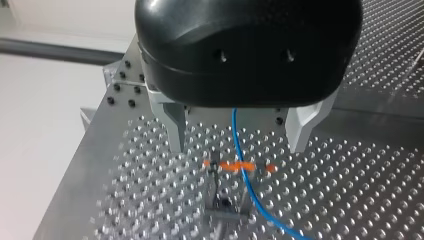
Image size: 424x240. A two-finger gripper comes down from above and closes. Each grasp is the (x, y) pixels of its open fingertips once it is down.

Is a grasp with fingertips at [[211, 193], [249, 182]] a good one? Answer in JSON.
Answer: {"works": false, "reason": "too_narrow"}

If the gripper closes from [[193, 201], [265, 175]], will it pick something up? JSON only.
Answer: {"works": true}

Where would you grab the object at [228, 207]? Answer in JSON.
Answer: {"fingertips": [[174, 208], [287, 181]]}

